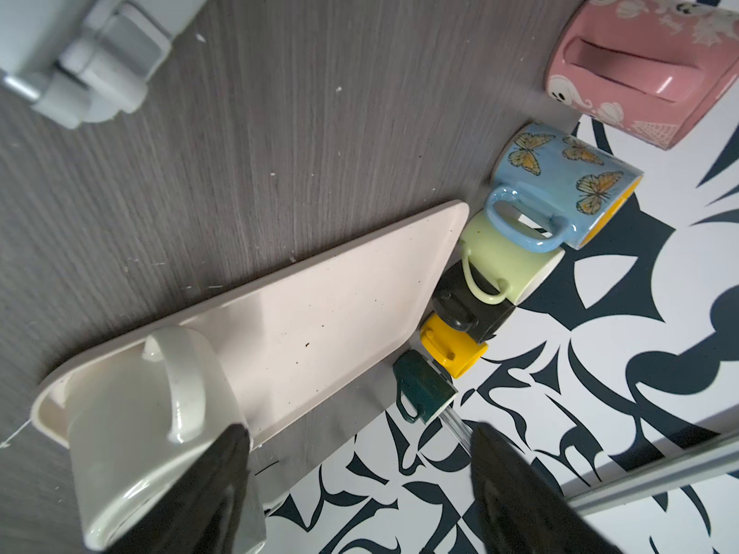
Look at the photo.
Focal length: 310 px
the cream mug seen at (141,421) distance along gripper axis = 0.048 meters
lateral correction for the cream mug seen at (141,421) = Left
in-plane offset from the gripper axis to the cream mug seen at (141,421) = Left: 0.109 meters; down: 0.050 meters
